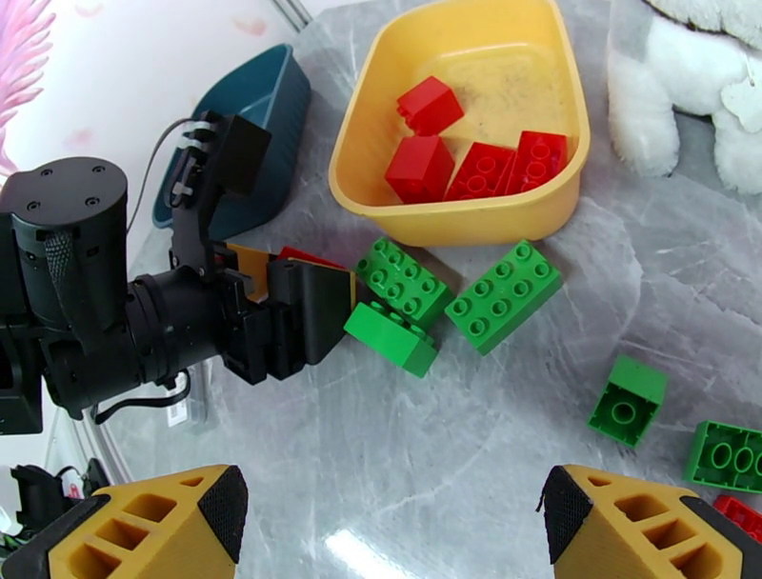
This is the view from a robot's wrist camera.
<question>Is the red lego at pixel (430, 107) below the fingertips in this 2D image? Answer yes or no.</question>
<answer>No.</answer>
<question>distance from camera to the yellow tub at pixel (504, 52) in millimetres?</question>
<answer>Depth: 314 millimeters.</answer>
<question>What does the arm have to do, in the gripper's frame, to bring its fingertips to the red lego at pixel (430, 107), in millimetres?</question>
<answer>Using the gripper's own axes, the move from the fingertips to the red lego at pixel (430, 107) is 28 millimeters right, 80 millimeters up and 262 millimeters forward.</answer>
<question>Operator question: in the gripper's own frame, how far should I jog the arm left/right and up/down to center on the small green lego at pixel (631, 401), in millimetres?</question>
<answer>The gripper should go 114 millimeters right and 37 millimeters down.</answer>
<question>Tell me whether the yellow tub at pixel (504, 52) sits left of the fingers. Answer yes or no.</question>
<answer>No</answer>
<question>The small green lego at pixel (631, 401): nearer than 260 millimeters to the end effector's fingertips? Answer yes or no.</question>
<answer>Yes</answer>
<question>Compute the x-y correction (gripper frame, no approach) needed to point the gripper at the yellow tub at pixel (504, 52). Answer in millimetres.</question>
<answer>To line the gripper up with the yellow tub at pixel (504, 52) in its own frame, it should move 104 millimeters right and 139 millimeters up.</answer>
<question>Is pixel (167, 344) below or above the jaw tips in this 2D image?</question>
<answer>In the 2D image, pixel (167, 344) is above the jaw tips.</answer>
